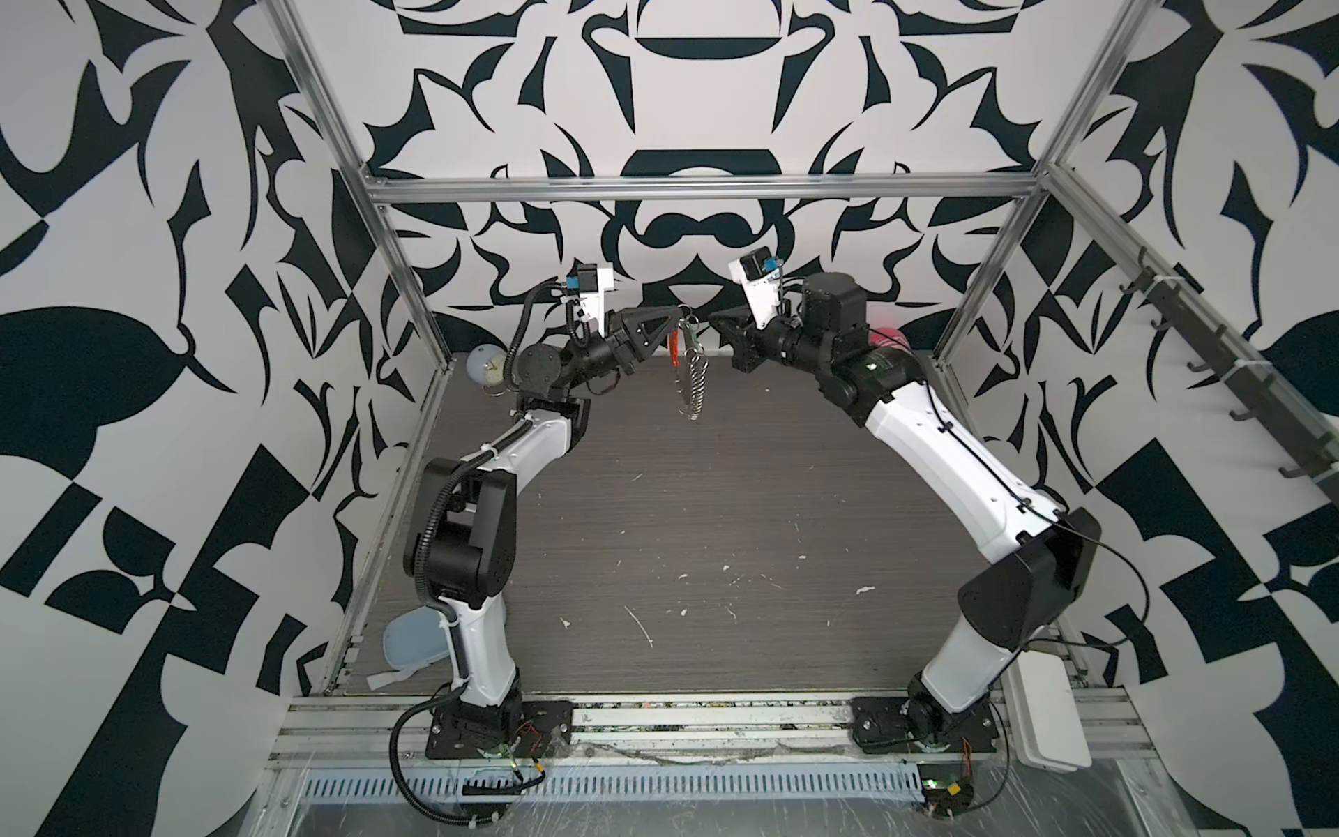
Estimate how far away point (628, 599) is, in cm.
87.4
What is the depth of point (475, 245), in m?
1.07
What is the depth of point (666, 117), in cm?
88.4
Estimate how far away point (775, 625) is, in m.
0.86
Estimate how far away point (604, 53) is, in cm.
80.4
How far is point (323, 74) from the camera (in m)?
0.82
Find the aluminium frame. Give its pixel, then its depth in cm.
(378, 192), 95.6 cm
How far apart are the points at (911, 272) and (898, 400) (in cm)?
71.1
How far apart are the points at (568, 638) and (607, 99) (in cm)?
87.0
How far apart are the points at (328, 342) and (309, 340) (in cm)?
4.9
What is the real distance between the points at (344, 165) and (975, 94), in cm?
105.9
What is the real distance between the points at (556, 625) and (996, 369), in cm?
99.4
